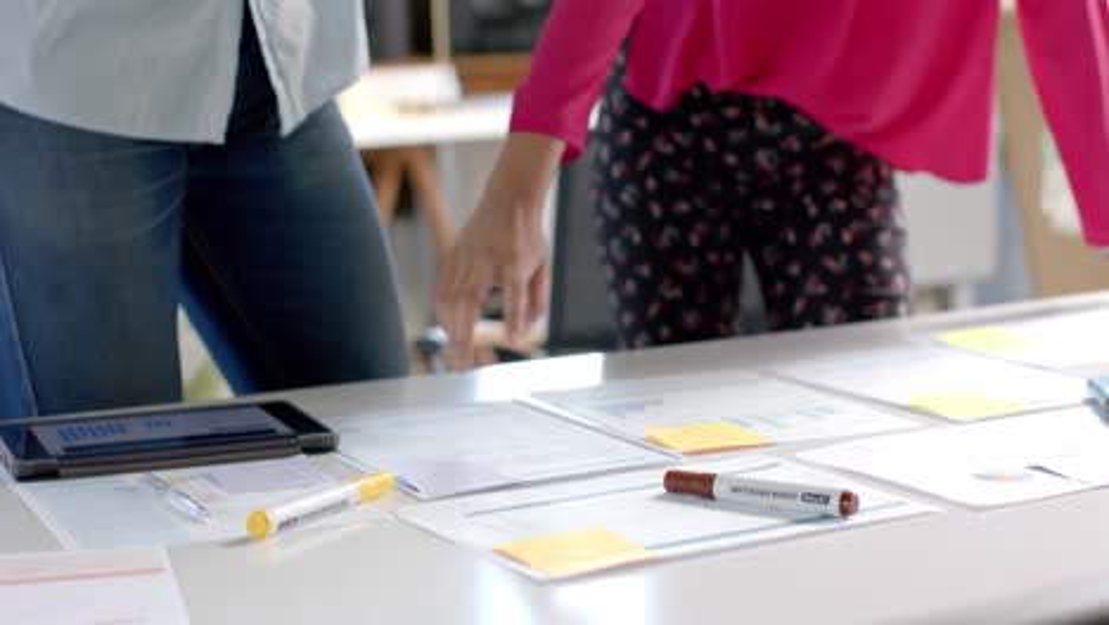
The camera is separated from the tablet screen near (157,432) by 191 cm.
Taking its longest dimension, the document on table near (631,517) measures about 33 cm.
